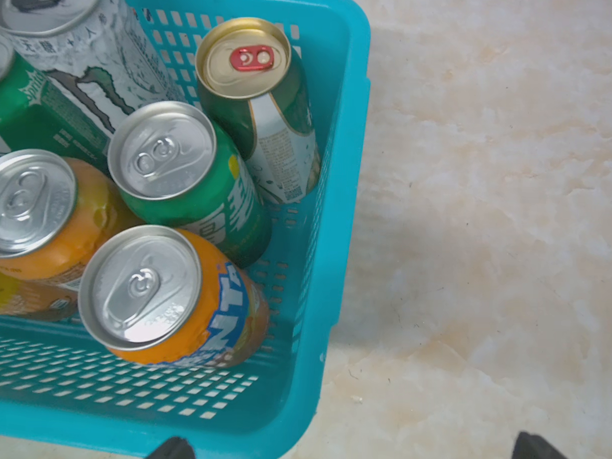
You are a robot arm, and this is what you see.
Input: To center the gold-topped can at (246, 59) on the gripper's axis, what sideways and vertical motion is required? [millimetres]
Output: 63 millimetres to the left, 91 millimetres up.
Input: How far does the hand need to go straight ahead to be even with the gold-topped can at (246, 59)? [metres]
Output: 0.147 metres.
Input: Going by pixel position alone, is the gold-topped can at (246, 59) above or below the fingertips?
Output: Above.
